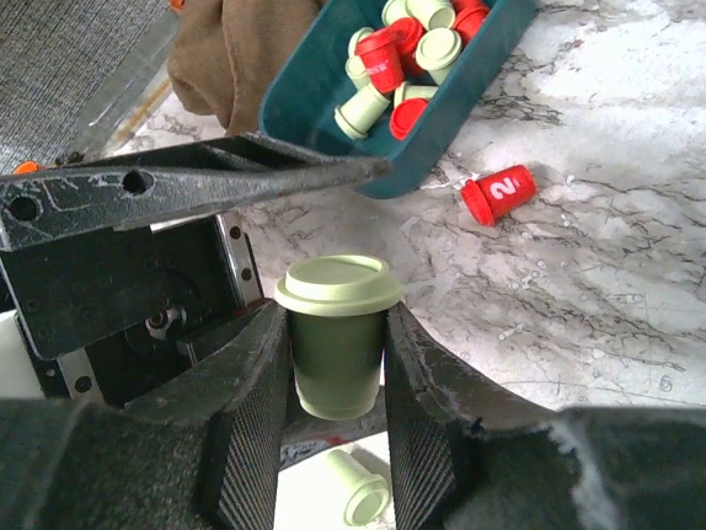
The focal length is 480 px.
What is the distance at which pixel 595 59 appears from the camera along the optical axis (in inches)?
13.81

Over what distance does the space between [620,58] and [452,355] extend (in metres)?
0.339

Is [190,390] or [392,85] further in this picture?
[392,85]

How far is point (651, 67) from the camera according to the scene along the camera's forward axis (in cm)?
32.9

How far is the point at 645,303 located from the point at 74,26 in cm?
72.6

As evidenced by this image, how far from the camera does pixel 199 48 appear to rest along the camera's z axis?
17.27 inches

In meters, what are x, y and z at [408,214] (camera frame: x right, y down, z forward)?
(0.044, -0.040, 0.385)

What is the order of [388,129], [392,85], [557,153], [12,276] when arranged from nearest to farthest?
[12,276] → [557,153] → [392,85] → [388,129]

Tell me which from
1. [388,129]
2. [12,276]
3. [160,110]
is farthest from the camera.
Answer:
[160,110]

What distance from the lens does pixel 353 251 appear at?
398 millimetres

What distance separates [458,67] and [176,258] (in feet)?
0.763

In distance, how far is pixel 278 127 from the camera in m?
0.422

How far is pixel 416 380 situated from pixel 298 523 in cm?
30.6

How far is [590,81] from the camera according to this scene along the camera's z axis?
0.347m

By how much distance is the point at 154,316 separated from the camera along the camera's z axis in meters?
0.198

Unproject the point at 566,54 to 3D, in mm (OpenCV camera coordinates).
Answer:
(162, -160, 364)

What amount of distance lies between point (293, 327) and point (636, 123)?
0.310 meters

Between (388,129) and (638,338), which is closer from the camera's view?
(638,338)

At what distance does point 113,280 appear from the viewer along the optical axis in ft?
0.565

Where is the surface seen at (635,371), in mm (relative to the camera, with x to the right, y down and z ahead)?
(161, 61, 277)

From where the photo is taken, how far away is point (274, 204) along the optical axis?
460 mm

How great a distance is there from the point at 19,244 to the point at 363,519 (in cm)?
25.7

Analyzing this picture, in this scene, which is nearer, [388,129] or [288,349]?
[288,349]
